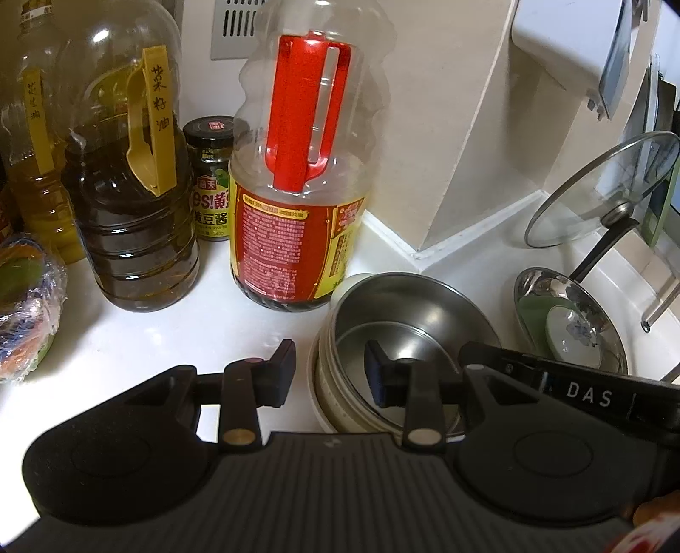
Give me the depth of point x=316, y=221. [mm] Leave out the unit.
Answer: 210
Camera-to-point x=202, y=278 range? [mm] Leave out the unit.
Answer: 293
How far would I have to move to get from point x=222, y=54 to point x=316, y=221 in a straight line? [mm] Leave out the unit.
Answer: 218
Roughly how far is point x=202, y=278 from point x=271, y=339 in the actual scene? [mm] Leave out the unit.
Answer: 96
